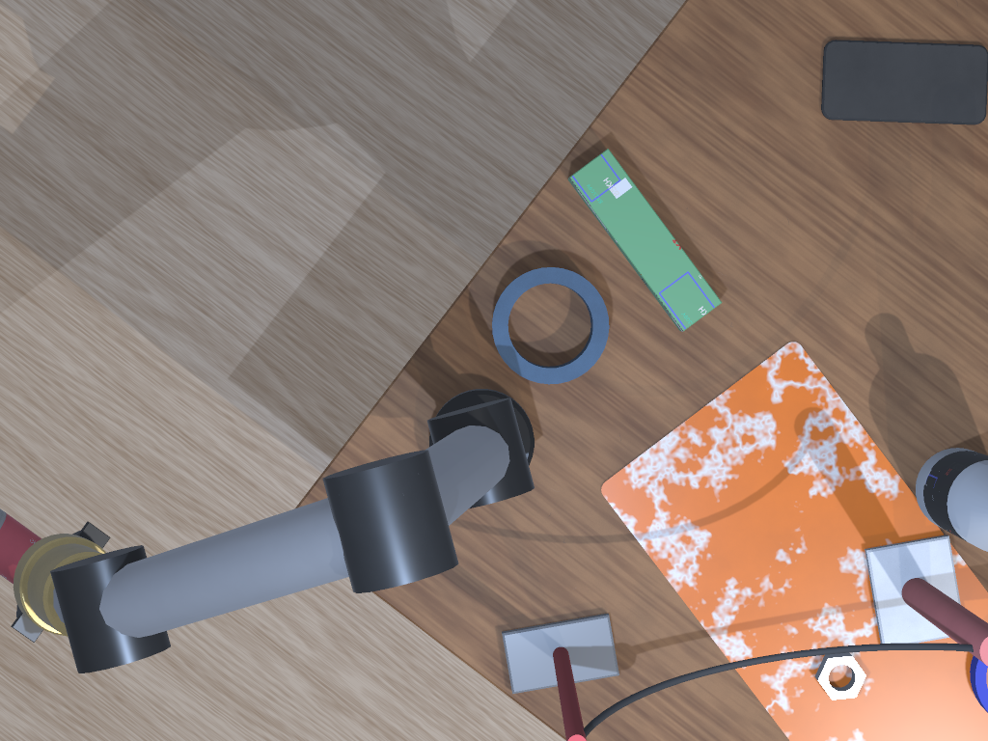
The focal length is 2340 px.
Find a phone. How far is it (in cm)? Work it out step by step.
Location: (904, 82)
Edges: (903, 122), (906, 42)
Size in pixels = √((906 - 903)² + (122 - 42)²) = 80 px
Physical size ≈ 7.2 cm
Depth = focal length × physical size / size in pixels = 2340 × 7.2 / 80 = 210.6 cm
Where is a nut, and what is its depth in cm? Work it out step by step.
Location: (851, 686)
Edges: (825, 655), (855, 697)
Size in pixels = √((855 - 825)² + (697 - 655)²) = 52 px
Physical size ≈ 4.7 cm
Depth = focal length × physical size / size in pixels = 2340 × 4.7 / 52 = 211.5 cm
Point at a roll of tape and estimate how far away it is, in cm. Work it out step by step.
Location: (583, 357)
Edges: (492, 325), (608, 325)
Size in pixels = 608 - 492 = 116 px
Physical size ≈ 10.3 cm
Depth = focal length × physical size / size in pixels = 2340 × 10.3 / 116 = 207.8 cm
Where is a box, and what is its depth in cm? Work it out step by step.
Location: (644, 240)
Edges: (587, 163), (701, 317)
Size in pixels = √((701 - 587)² + (317 - 163)²) = 192 px
Physical size ≈ 17.1 cm
Depth = focal length × physical size / size in pixels = 2340 × 17.1 / 192 = 208.4 cm
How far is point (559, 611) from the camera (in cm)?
215.1
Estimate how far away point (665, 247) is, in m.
2.100
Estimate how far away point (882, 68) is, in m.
2.125
